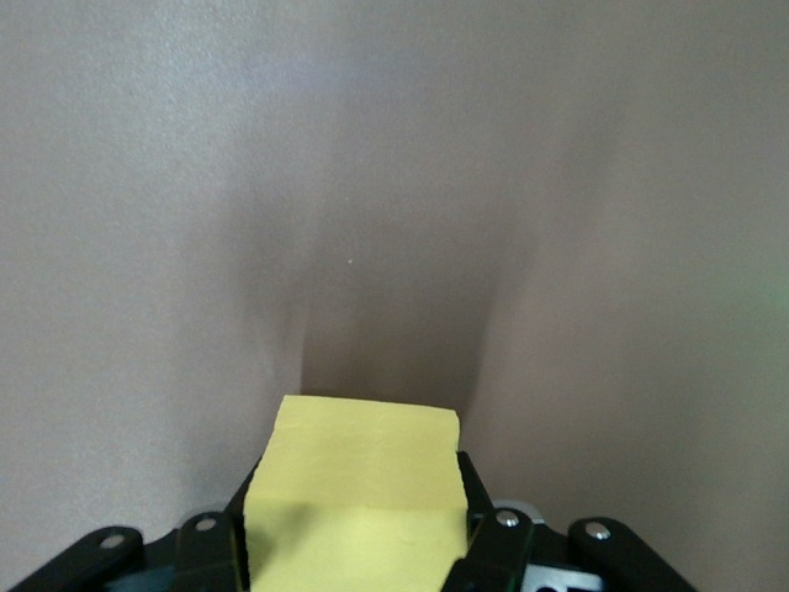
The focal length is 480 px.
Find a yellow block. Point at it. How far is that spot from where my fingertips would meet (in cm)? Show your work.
Where the fingertips would meet: pixel (365, 471), depth ≈ 16.4 cm
Yellow block: pixel (354, 505), depth ≈ 11.3 cm
Ahead = object depth − fingertip depth = 11.3 − 16.4 = -5.1 cm
Right of the fingertips ≈ 0.1 cm
Down from the fingertips ≈ -1.1 cm
Straight-line distance = √(ahead² + right² + down²) = √((-5.1)² + 0.1² + (-1.1)²) = 5.2 cm
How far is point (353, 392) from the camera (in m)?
0.194
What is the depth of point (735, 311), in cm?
22.8
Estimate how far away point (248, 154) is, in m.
0.168
